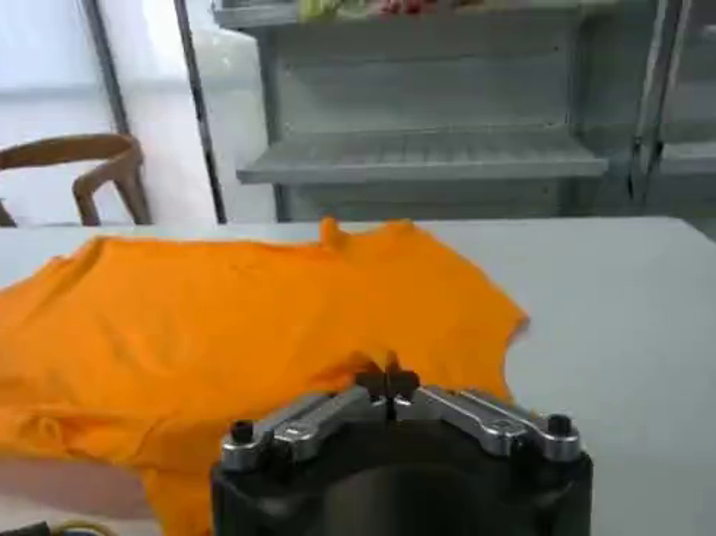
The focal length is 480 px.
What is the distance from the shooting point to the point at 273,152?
1387 millimetres

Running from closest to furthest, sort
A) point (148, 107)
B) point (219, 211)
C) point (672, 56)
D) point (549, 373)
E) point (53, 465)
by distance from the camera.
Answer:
point (53, 465) < point (549, 373) < point (672, 56) < point (219, 211) < point (148, 107)

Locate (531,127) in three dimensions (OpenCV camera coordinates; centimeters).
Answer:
(51.6, -41.7, 142.1)

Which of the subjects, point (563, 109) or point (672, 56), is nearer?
point (672, 56)

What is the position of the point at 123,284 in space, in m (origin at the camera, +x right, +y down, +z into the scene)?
(-0.258, 0.019, 0.538)

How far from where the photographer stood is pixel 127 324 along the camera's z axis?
0.459 metres

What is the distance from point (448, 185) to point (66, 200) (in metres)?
1.618

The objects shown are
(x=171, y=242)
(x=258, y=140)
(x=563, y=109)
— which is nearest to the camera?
(x=171, y=242)

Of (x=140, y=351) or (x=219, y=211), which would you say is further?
(x=219, y=211)

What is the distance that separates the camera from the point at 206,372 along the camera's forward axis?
1.246 ft

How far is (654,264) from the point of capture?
488mm

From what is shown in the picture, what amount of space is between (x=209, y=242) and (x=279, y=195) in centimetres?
100.7

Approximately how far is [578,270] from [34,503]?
483 mm

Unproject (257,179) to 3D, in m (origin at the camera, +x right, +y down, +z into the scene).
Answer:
(-0.256, -0.225, 1.248)

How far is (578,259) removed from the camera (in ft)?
1.676

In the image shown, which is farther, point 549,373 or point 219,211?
point 219,211

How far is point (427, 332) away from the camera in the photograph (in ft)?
1.326

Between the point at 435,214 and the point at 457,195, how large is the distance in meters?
0.091

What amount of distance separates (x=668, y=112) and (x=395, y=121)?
0.757m

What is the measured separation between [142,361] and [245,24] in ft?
3.145

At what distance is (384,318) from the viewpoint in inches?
17.03

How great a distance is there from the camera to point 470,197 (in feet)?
4.918

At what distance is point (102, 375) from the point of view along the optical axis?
0.387 metres
